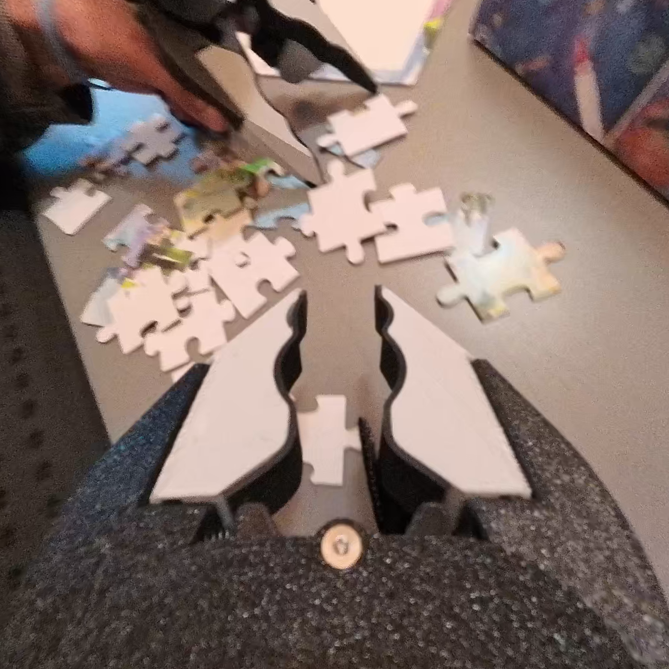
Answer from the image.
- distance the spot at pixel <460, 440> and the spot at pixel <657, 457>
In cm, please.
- ~14.7 cm
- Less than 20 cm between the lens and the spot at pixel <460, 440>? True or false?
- True.
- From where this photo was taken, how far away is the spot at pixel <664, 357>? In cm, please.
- Maybe 16.3 cm.
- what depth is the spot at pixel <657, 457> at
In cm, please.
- It's roughly 15.1 cm from the lens.
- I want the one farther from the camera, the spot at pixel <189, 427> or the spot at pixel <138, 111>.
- Probably the spot at pixel <138, 111>.
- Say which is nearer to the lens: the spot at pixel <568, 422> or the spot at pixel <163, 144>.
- The spot at pixel <568, 422> is closest.
